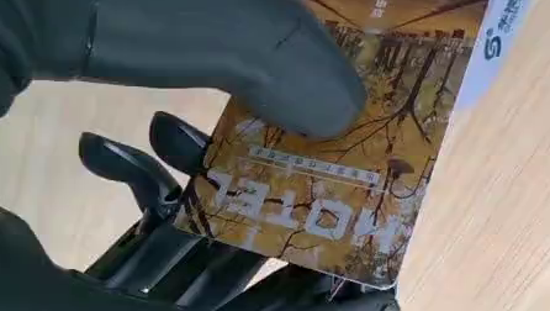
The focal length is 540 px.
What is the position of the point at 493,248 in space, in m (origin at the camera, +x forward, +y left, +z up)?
(0.272, -0.118, -0.050)

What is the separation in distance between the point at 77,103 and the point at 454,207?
174mm

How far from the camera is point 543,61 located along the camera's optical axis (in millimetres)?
229

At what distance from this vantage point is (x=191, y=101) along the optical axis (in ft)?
0.717

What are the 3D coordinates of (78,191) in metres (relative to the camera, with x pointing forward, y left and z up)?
(0.230, 0.079, -0.015)

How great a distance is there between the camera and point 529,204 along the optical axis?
26.2 cm

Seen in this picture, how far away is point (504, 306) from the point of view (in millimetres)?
292

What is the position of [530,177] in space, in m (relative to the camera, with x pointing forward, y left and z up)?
(0.255, -0.130, -0.010)

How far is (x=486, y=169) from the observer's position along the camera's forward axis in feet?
0.820

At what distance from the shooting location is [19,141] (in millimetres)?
216

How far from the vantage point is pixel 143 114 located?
0.717 feet

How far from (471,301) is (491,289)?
0.013m

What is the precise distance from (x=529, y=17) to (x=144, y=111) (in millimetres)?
163

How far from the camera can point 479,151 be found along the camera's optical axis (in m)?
0.244

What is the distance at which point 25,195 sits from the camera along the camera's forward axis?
22.7 centimetres
